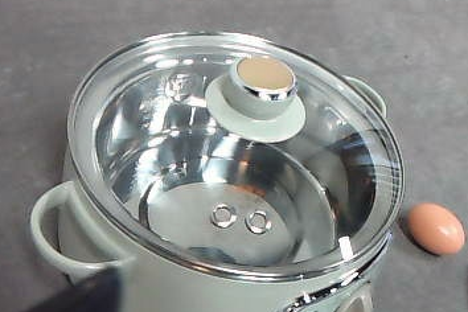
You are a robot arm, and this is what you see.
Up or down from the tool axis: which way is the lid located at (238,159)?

In the tool frame, the vertical direction toward the lid located at (238,159) is down.

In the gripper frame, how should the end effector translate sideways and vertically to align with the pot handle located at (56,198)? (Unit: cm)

It's 14.8 cm to the left and 8.0 cm down in the gripper's frame.

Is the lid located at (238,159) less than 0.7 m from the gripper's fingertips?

Yes

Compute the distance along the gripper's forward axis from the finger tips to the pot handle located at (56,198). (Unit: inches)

Approximately 8.8 in.

